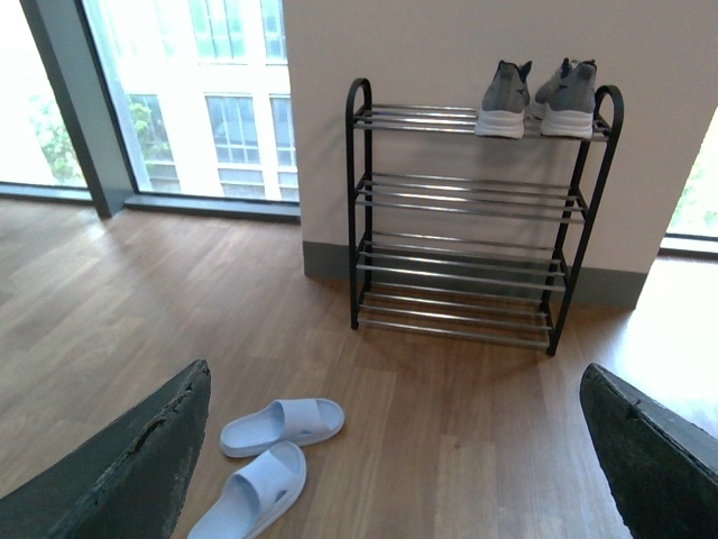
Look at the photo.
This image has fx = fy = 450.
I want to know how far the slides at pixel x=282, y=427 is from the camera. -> It's 82.1cm away.
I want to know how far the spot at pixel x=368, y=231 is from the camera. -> It's 121.0cm away.
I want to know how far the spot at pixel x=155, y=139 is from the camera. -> It's 181.0cm away.
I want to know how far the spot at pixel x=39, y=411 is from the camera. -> It's 91.6cm away.
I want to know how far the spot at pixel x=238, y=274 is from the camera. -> It's 133.7cm away.
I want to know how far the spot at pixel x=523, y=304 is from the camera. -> It's 119.4cm away.
